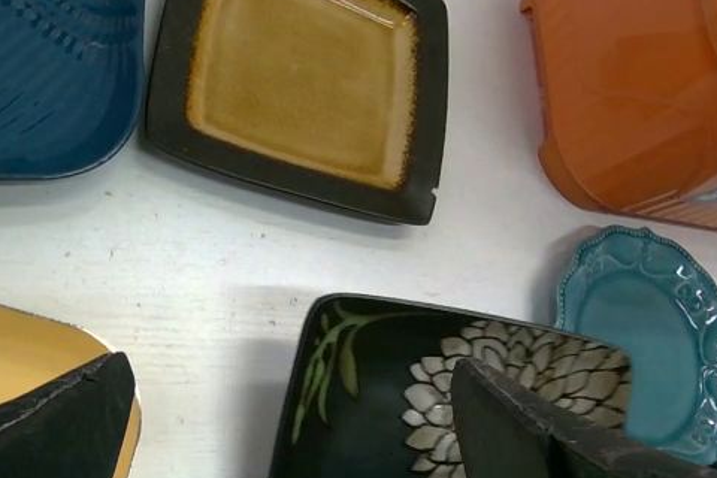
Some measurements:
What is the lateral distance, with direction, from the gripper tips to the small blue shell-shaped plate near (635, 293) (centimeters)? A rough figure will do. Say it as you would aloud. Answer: right twenty-seven centimetres
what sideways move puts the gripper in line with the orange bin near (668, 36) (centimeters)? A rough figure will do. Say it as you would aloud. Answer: right twenty-two centimetres
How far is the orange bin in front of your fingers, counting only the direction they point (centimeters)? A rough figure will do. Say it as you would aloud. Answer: twenty-seven centimetres
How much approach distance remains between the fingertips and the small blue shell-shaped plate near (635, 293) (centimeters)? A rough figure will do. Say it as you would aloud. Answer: twenty-three centimetres
